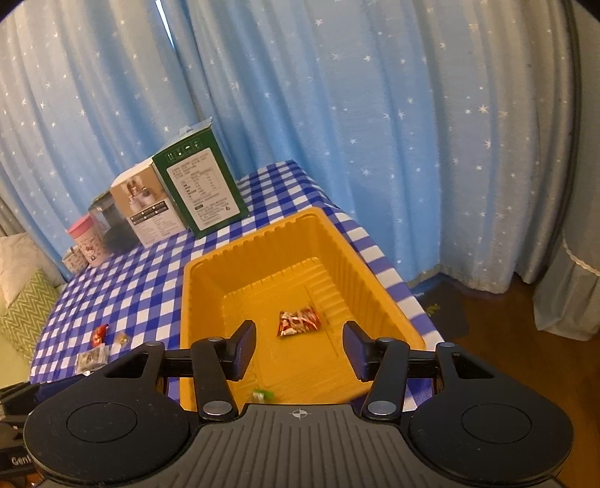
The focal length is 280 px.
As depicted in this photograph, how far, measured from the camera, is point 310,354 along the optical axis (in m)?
0.30

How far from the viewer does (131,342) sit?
1.293ft

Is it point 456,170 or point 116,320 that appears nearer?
point 116,320

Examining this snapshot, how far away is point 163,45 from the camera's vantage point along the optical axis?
53.5cm

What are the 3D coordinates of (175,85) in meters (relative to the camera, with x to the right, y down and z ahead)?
(-0.343, -0.484, 0.615)

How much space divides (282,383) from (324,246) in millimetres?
186

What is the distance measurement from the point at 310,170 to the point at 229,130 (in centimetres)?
28.1

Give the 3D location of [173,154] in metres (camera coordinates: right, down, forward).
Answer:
(-0.234, -0.196, 0.461)

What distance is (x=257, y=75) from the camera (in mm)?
662

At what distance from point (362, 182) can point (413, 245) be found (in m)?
0.37

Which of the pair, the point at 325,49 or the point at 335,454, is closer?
the point at 335,454

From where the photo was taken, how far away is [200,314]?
335mm

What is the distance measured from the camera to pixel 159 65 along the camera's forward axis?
1.816 ft

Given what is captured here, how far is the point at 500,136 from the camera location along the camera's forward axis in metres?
0.65

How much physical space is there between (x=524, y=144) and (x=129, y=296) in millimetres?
1154

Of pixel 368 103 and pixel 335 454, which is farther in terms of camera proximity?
pixel 368 103

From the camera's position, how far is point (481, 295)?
1.07m

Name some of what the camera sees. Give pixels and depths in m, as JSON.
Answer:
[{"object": "orange tray", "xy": [191, 296], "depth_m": 0.340}, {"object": "green-wrapped candy", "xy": [263, 393], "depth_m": 0.259}, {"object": "red-wrapped candy", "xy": [299, 320], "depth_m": 0.319}]
